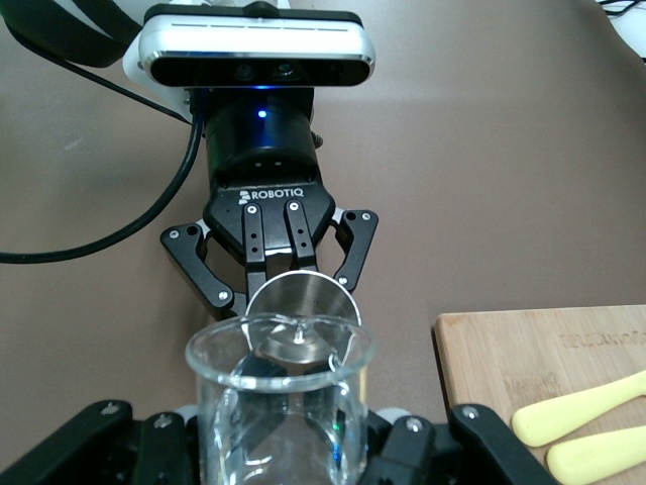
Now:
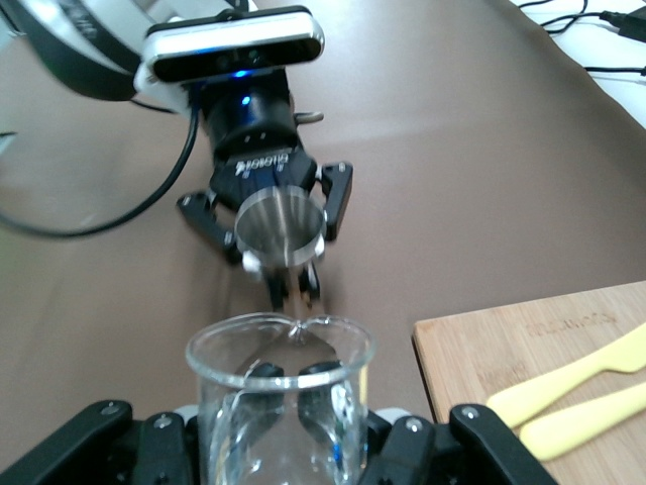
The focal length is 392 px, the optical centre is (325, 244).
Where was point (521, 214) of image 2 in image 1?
[560, 211]
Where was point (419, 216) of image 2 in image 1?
[450, 196]
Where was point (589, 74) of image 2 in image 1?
[645, 65]
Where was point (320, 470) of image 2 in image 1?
on the gripper
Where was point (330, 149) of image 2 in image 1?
[357, 106]
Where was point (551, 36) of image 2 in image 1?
[609, 18]
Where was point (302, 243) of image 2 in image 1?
moved
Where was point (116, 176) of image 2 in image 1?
[112, 100]
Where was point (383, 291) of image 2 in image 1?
[404, 274]
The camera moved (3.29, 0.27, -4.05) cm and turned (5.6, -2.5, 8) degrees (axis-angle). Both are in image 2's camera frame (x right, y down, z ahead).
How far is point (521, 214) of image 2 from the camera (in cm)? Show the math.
In image 1: (560, 211)
Lens distortion: small
With the camera's turn undone = (560, 211) rotated by (-5.6, 2.5, -8) degrees = (578, 215)
Parallax in x = 578 - 521 = 57 px
Pixels from centre = 578 - 325 = 253 px
Depth = (focal length * move right - pixels from centre * move ahead) / parallax = (392 * 3.29 - 253 * (-4.05)) / 57 = (1289.68 - (-1024.65)) / 57 = 2314.33 / 57 = 40.6 cm
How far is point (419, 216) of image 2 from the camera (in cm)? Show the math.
In image 1: (450, 196)
Lens distortion: small
With the camera's turn undone = (450, 196) rotated by (-5.6, 2.5, -8) degrees = (462, 216)
Parallax in x = 462 - 419 = 43 px
Pixels from centre = 462 - 325 = 137 px
Depth = (focal length * move right - pixels from centre * move ahead) / parallax = (392 * 3.29 - 137 * (-4.05)) / 43 = (1289.68 - (-554.85)) / 43 = 1844.53 / 43 = 42.9 cm
